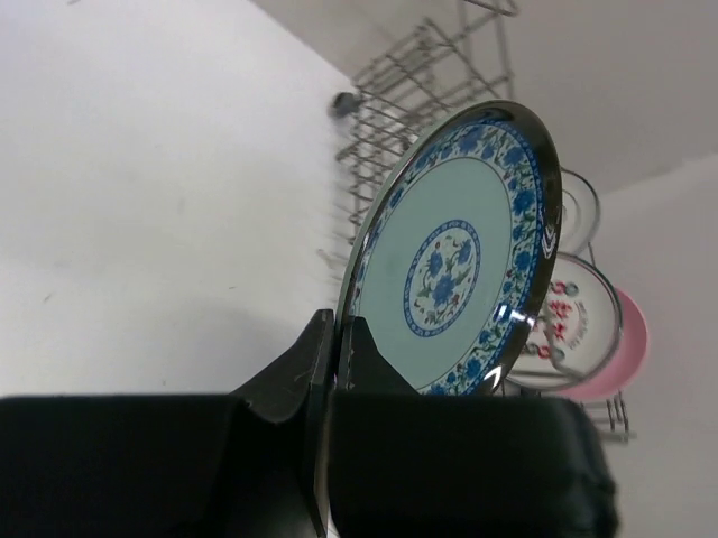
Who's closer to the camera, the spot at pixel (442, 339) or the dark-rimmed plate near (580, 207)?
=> the spot at pixel (442, 339)
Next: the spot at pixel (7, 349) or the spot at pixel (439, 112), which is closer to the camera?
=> the spot at pixel (7, 349)
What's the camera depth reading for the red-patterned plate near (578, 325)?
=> 23.2 in
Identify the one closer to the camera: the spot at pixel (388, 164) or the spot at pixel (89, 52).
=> the spot at pixel (89, 52)
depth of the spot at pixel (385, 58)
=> 23.7 in
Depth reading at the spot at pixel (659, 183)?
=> 34.1 in
